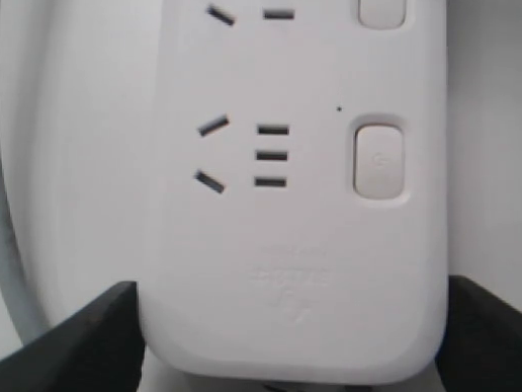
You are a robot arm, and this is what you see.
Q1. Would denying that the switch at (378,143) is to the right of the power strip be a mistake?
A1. Yes.

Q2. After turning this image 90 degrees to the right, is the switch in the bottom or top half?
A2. Bottom.

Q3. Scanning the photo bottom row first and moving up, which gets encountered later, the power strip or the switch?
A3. The switch.

